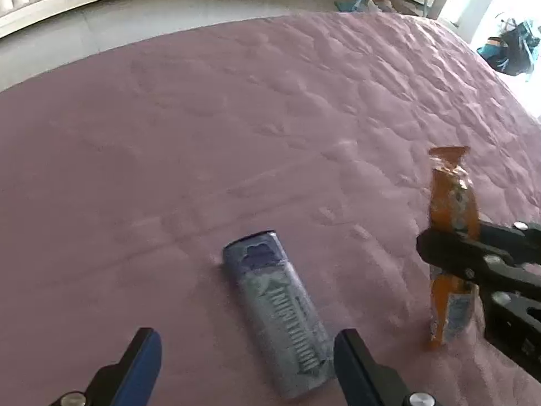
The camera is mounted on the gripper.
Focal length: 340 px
Before I do anything, I need to know how wide the blue-grey packet at (279,310) is. [inches] Format: JSON
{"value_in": 1.2}
what length is the blue-grey packet at (279,310)
[inches] Format: JSON
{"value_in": 3.0}
